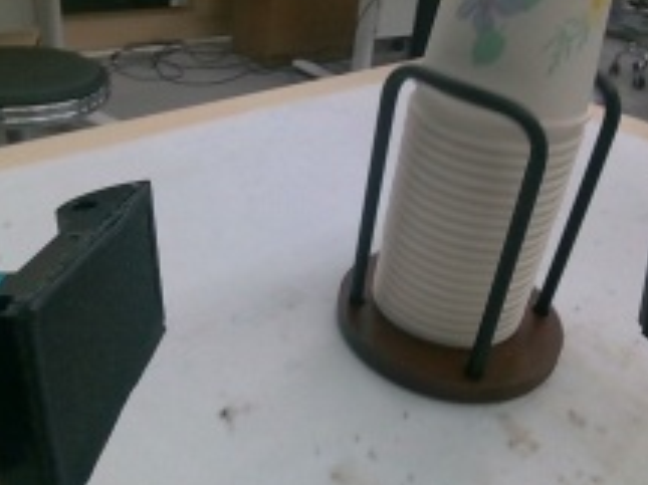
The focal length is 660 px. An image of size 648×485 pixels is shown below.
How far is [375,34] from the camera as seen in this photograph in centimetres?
232.5

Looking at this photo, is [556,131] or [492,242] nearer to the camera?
[556,131]

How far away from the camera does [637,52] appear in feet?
11.14

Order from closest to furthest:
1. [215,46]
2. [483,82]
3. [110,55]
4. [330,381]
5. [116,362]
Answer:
1. [116,362]
2. [483,82]
3. [330,381]
4. [110,55]
5. [215,46]

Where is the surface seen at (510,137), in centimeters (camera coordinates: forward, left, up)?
(23.5, -6.8, 3.9)

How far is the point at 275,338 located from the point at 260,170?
0.17 metres

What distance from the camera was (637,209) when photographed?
1.490ft

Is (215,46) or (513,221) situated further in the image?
(215,46)

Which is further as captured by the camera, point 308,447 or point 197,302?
point 197,302

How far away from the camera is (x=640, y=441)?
0.27 metres

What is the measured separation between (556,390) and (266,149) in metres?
0.27

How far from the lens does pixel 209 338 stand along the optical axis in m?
0.30

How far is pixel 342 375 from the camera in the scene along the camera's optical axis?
0.28 meters

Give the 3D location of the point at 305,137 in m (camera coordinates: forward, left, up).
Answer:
(0.500, 0.013, 0.081)

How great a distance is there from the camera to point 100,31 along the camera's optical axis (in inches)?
101.10

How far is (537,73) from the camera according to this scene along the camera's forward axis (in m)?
0.22

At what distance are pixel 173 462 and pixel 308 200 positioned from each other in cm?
20.9

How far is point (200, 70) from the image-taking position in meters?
2.52

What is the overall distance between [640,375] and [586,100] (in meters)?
0.14

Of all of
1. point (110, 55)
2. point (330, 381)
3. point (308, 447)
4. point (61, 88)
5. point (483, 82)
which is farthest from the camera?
point (110, 55)

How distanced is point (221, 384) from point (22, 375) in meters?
0.21

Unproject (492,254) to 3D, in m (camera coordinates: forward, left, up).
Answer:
(0.263, -0.068, -0.005)

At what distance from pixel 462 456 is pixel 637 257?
0.697ft
